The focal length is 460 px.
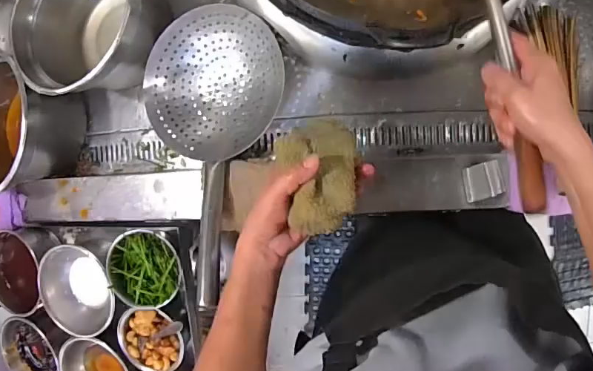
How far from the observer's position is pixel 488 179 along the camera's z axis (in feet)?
1.940

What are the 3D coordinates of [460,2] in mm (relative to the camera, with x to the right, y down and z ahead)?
(203, -237, 522)

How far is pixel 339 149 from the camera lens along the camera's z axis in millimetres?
527

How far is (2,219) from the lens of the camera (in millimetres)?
710

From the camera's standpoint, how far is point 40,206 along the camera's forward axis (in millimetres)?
721

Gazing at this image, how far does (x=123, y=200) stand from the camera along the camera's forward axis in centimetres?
71.2

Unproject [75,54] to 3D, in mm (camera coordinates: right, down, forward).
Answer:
(-406, -228, 725)

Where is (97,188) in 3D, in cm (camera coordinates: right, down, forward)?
(-34.0, 0.7, 72.1)

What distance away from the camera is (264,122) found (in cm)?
65.2

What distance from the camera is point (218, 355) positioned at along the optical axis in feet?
1.498

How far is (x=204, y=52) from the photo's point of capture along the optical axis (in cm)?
70.8

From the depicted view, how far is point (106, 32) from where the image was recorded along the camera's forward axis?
0.749 metres
